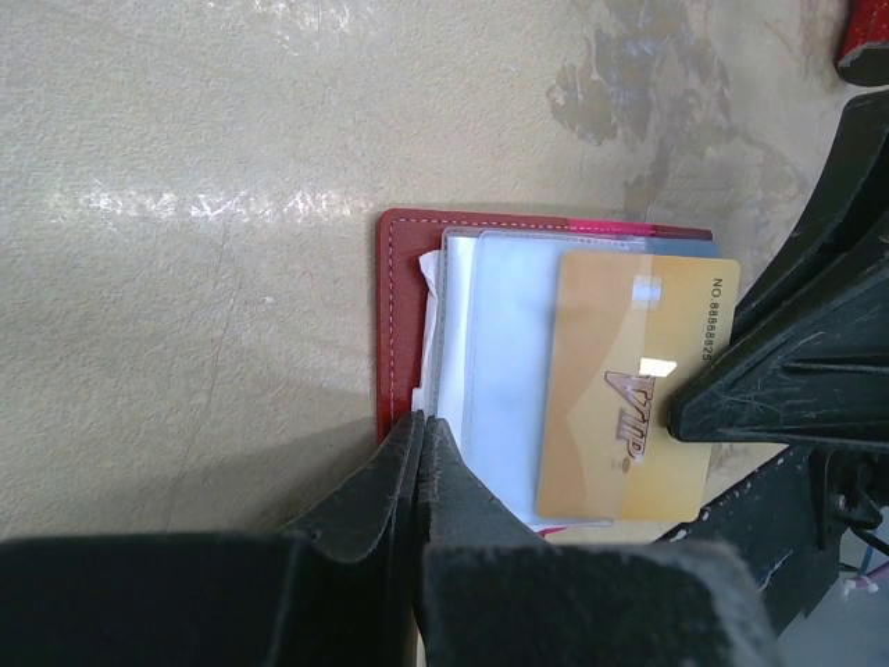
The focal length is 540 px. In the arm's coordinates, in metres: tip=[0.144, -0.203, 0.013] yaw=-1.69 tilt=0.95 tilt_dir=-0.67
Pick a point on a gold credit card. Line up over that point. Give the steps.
Gold credit card: at (643, 320)
Spot straight below the gripper: (412, 423)
Offset right in the image ~ 0.054 m
Offset up in the image ~ 0.030 m
Image right, in the arm's axes = (cos(yaw), sin(yaw)) = (cos(-1.69), sin(-1.69)) = (-0.119, -0.993)
Image up, in the arm's axes = (-sin(yaw), cos(yaw)) = (0.993, -0.119)
Move = offset right * image right + offset up * image up = 0.054 * (-0.119, -0.993) + 0.030 * (0.993, -0.119) = (0.023, -0.057) m
New position = tip + move = (0.144, -0.203) + (0.023, -0.057) = (0.167, -0.260) m
Distance to move = sqrt(0.023**2 + (-0.057)**2) = 0.061 m
Lined up to begin with (within 0.02 m)? 0.061 >= 0.02, so no
